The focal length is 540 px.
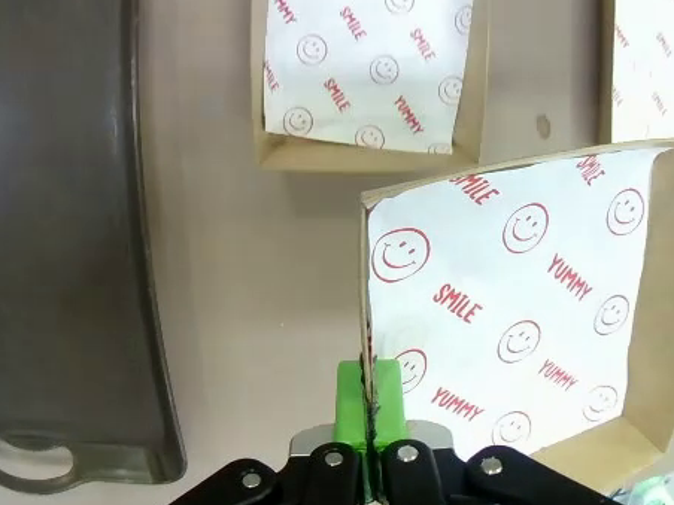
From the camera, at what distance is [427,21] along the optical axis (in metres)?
0.300

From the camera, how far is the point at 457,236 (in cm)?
15.4

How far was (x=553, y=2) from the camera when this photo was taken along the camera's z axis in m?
0.302

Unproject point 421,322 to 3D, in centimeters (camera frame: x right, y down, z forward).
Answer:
(2.5, 2.1, 16.2)

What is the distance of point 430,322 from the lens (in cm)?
16.3

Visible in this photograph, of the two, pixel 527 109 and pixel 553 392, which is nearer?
pixel 553 392

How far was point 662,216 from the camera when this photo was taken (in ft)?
0.586

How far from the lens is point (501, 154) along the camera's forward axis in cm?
33.4

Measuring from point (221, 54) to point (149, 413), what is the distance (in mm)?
256

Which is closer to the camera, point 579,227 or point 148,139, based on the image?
point 579,227

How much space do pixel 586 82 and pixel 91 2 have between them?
322mm

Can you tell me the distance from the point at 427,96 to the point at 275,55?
0.095 meters

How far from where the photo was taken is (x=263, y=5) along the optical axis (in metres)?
0.290

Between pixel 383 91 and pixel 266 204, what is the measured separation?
0.100 meters

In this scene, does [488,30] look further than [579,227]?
Yes

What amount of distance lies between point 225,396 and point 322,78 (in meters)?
0.229

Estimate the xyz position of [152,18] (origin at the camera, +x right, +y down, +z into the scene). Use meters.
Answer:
(-0.112, -0.136, 0.288)

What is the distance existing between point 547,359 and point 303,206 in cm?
19.0

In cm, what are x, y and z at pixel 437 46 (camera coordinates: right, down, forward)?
(5.9, -12.4, 30.6)

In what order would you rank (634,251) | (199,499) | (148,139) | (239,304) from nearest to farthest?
(199,499) < (634,251) < (148,139) < (239,304)

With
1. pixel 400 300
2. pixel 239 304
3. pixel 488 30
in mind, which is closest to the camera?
pixel 400 300

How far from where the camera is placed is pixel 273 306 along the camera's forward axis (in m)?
0.355

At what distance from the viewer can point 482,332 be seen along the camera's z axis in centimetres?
17.2
